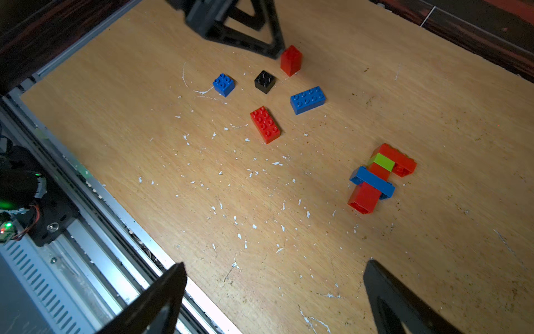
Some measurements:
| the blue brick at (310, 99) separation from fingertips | 33.5 centimeters |
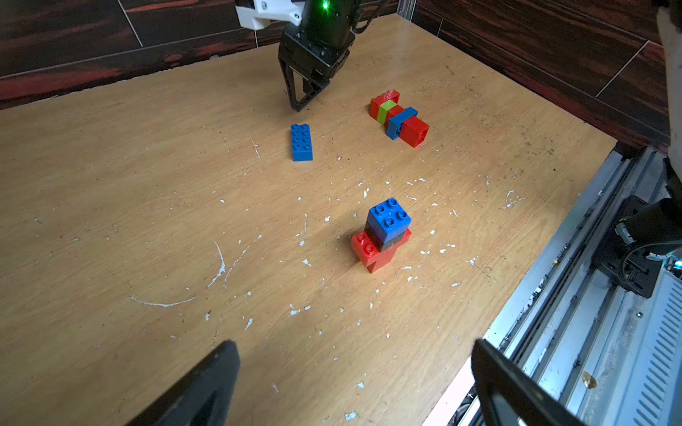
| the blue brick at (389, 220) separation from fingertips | 15.1 centimeters |
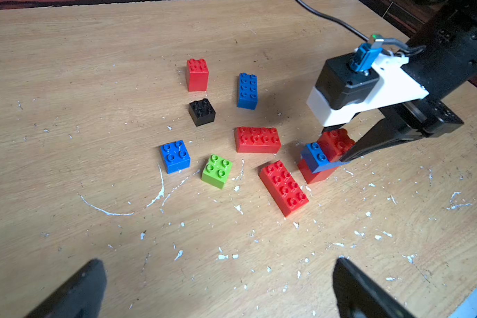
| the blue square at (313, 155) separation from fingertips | 23.7 centimeters |
